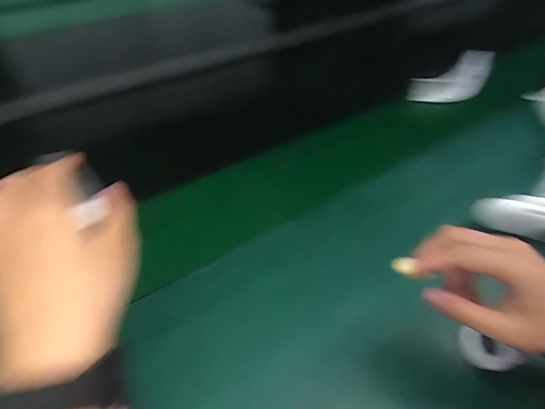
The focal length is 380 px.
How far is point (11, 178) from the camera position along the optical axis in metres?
0.259

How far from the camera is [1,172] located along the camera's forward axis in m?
0.641

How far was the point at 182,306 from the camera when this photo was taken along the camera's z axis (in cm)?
44.3

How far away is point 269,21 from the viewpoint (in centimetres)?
139.9

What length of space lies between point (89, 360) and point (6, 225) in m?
0.098

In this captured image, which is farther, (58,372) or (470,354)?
(470,354)

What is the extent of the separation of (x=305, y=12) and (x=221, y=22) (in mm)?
463

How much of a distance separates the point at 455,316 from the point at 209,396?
0.943 feet

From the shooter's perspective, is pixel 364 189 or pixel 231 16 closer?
pixel 364 189

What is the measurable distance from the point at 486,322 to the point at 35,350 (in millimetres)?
290

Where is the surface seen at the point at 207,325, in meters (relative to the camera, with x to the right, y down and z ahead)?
(-0.077, 0.143, 0.446)

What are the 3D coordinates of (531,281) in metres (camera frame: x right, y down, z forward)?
(0.183, 0.054, 0.265)

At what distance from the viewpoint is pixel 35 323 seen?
193 mm

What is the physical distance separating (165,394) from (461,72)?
71.9cm

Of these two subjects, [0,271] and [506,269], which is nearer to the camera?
[0,271]

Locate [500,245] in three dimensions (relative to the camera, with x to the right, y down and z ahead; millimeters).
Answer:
(169, 31, 278)

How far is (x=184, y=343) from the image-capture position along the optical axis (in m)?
0.438

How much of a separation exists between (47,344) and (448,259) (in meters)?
0.263

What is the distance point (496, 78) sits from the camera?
72.7 centimetres

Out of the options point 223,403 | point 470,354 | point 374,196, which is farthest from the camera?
point 374,196

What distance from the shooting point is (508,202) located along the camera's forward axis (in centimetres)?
45.0

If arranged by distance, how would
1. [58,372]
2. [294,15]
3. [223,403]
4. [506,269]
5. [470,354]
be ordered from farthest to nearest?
[294,15] → [223,403] → [470,354] → [506,269] → [58,372]

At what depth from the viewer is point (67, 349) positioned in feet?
0.634
